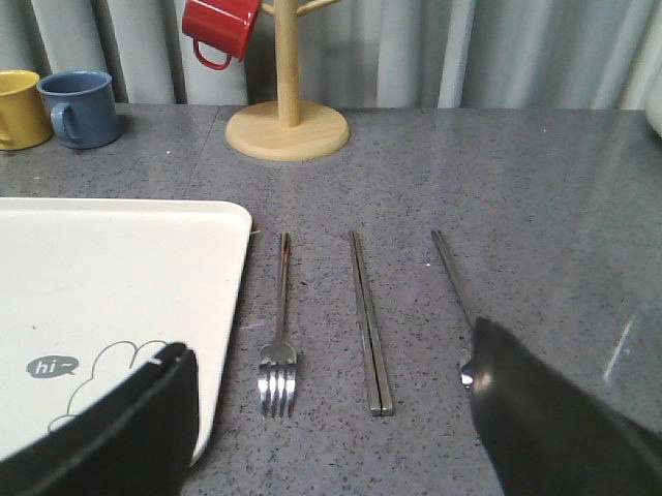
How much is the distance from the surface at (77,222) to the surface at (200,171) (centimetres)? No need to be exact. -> 13 centimetres
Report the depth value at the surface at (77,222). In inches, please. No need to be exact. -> 18 inches
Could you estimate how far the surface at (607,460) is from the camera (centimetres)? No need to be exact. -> 7 centimetres
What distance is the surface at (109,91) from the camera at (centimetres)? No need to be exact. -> 57 centimetres
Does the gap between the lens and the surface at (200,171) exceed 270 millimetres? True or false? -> True
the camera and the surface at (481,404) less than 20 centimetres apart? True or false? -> True
